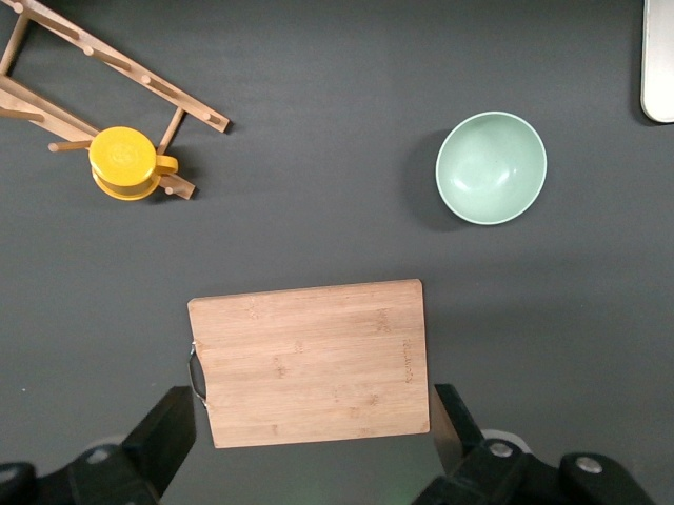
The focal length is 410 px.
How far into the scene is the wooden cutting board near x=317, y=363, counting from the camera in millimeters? I'd say 591 millimeters.
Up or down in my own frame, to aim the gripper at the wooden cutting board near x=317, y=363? You'd move down.
